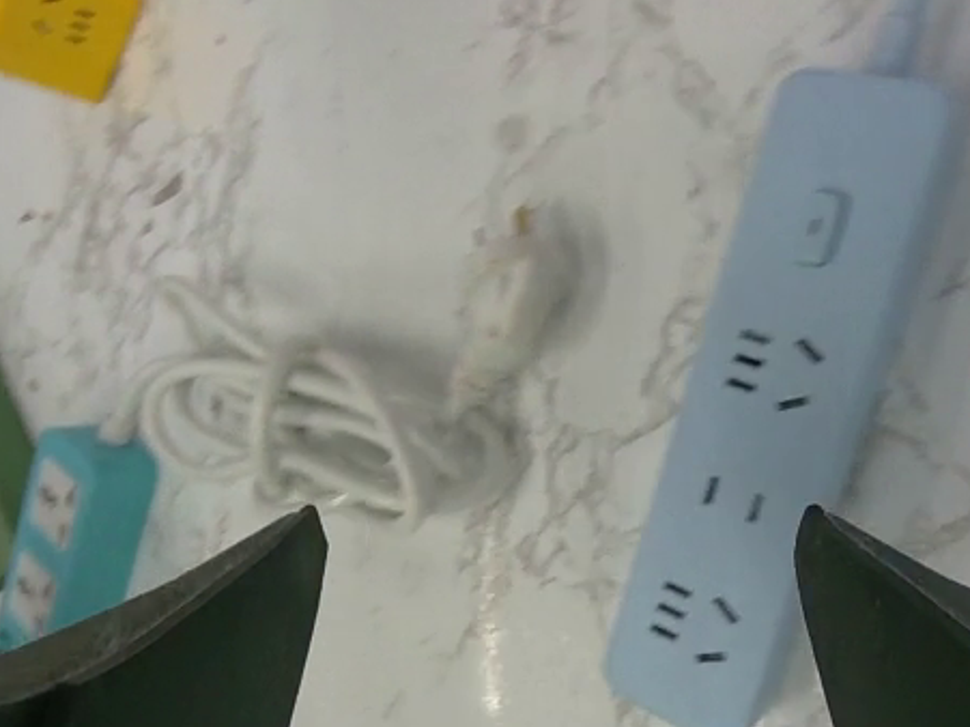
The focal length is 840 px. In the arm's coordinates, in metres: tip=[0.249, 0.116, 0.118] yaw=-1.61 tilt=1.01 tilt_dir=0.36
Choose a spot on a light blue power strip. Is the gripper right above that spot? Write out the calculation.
Light blue power strip: at (87, 504)
Where the gripper would land: (724, 502)
Error right in the picture: about -0.297 m
Error up in the picture: about -0.010 m
Picture right, in the arm's axes = (cos(yaw), sin(yaw)) = (cos(-1.61), sin(-1.61)) = (-0.039, -0.999)
Picture up, in the arm's axes = (-sin(yaw), cos(yaw)) = (0.999, -0.039)
Move = error right * picture right + error up * picture up = -0.297 * (-0.039, -0.999) + (-0.010) * (0.999, -0.039) = (0.002, 0.297) m
Target = tip + move = (0.249, 0.116) + (0.002, 0.297) = (0.251, 0.413) m
Length of the move = sqrt(0.002^2 + 0.297^2) = 0.297 m
Lined up (within 0.02 m)? 0.297 >= 0.02, so no
